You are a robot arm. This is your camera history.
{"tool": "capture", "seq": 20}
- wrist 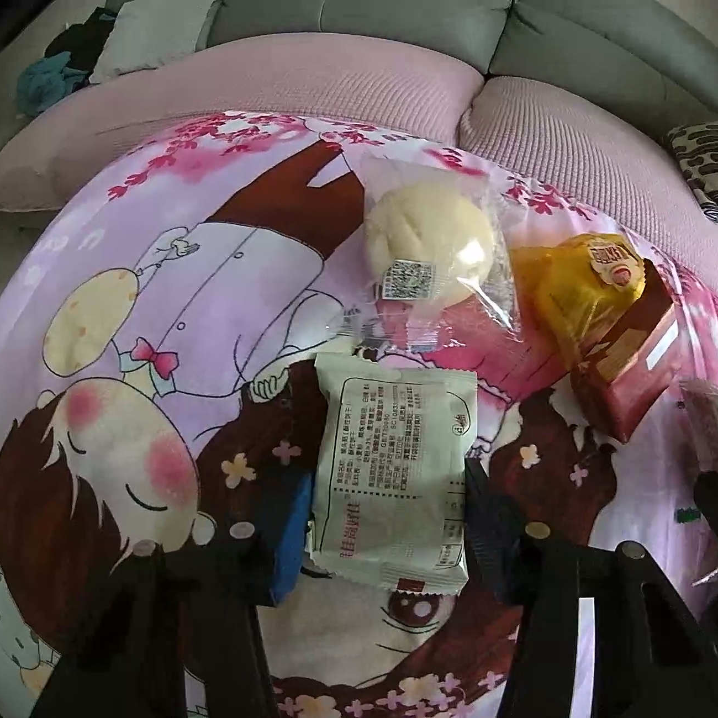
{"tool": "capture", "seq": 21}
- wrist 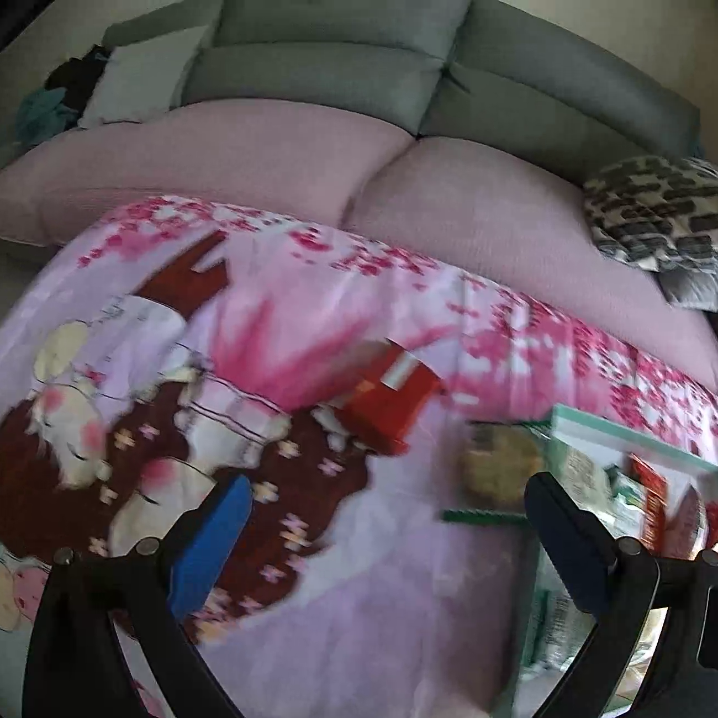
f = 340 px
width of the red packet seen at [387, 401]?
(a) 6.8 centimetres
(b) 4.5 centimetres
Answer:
(b)
